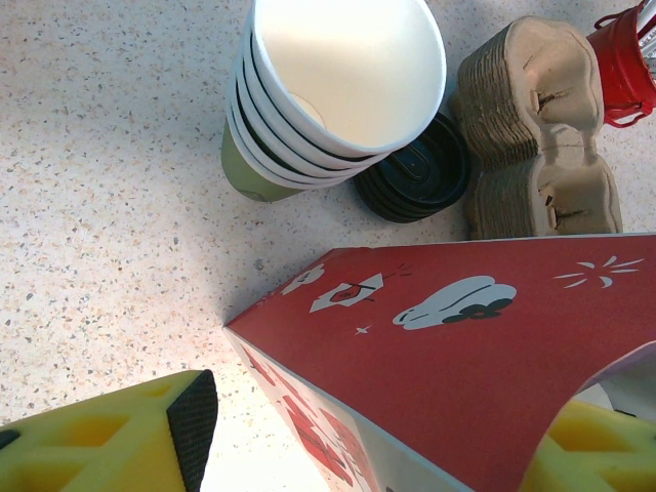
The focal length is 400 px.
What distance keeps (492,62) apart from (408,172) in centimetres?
10.9

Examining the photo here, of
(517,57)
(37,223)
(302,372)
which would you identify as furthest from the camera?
(517,57)

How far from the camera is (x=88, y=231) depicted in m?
0.268

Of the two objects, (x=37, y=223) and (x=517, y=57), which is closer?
(x=37, y=223)

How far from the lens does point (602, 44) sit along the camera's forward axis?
1.217 feet

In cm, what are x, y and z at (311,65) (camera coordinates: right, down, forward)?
(-0.8, -8.8, 19.5)

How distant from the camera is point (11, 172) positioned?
25.4cm

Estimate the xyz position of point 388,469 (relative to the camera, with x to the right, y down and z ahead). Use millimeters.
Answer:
(16, 58, 102)

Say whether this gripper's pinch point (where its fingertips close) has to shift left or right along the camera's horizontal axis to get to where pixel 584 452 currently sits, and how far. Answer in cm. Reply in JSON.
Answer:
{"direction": "right", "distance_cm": 3.8}

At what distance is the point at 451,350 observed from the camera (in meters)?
0.109

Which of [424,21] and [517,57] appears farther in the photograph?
[517,57]

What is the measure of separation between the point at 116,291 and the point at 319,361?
7.27 inches

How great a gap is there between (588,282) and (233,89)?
16.7cm

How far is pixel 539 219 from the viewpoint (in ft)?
0.984

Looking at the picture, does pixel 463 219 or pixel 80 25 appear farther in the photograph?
pixel 463 219

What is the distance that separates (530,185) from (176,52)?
287mm

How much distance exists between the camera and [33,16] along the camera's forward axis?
0.877 feet

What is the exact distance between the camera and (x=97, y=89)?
27.8 cm

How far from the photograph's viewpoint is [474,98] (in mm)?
337

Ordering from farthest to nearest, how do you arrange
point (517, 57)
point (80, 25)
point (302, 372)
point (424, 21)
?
point (517, 57) > point (80, 25) > point (424, 21) > point (302, 372)

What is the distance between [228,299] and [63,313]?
10.6cm

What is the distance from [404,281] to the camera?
17.1 centimetres

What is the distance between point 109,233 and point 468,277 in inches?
9.47

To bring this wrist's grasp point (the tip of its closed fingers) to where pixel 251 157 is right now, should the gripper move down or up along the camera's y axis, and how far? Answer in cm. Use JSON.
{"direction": "up", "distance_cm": 8.0}

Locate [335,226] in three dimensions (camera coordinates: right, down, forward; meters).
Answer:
(0.007, -0.017, 0.340)

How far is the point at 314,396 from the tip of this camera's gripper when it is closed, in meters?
0.051

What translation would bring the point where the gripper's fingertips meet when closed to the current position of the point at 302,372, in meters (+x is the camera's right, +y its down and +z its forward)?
(-0.011, 0.015, 0.060)
